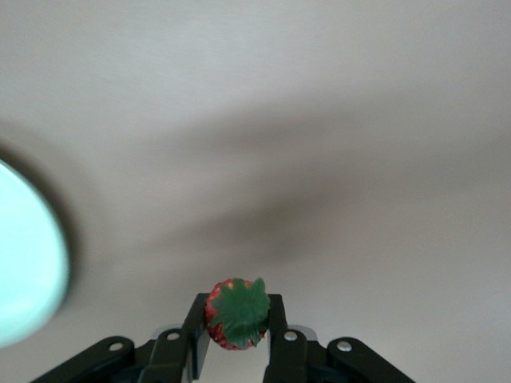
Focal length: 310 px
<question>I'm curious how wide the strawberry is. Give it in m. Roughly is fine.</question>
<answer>roughly 0.03 m</answer>
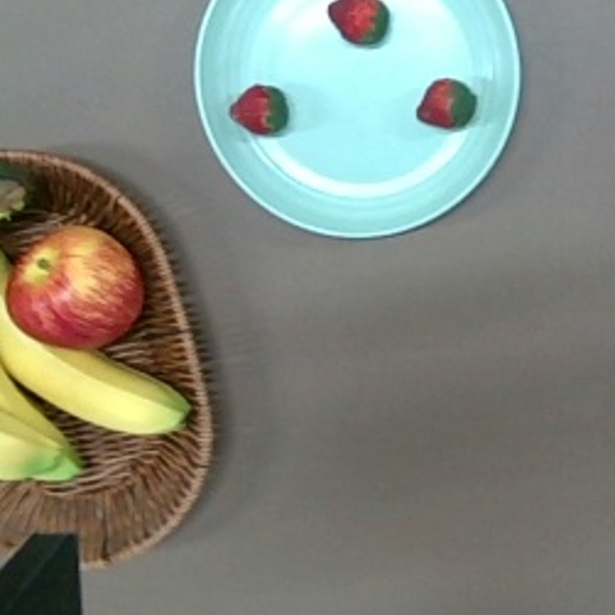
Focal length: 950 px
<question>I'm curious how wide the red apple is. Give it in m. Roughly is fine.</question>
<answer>roughly 0.07 m</answer>
